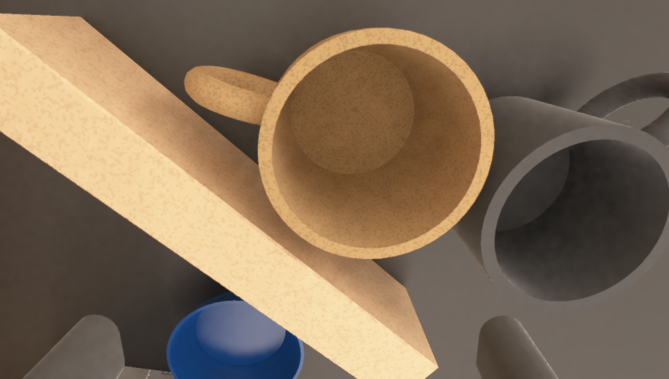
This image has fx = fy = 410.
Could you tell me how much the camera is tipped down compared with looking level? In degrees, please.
68°
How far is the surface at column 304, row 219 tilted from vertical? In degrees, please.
1°
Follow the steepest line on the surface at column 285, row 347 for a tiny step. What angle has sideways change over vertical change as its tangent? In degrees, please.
28°
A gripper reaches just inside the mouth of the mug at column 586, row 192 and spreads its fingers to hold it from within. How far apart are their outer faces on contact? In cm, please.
6 cm
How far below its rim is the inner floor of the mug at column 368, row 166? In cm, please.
6 cm
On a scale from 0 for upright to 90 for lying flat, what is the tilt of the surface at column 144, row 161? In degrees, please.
90°
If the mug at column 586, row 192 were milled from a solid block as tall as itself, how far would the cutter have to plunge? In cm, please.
6 cm
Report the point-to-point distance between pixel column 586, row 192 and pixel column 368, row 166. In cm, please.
10 cm
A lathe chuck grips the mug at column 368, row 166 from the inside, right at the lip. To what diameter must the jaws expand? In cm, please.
7 cm
